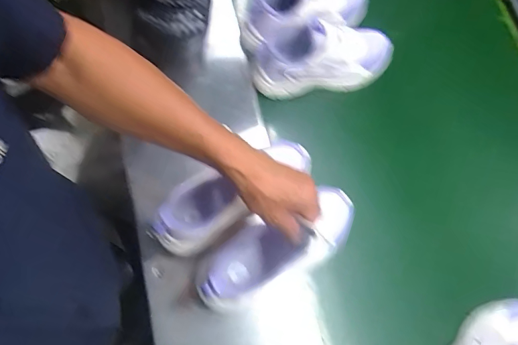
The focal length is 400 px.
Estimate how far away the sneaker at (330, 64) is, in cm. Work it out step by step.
Edge pixels: (251, 64), (393, 48)
Physical size across the line of sight ≈ 25.3 cm
Apparent size = √((393 − 251)² + (64 − 48)²) = 143 px
Depth = focal length × physical size ÷ apparent size = 400 × 25.3 ÷ 143 = 70.8 cm
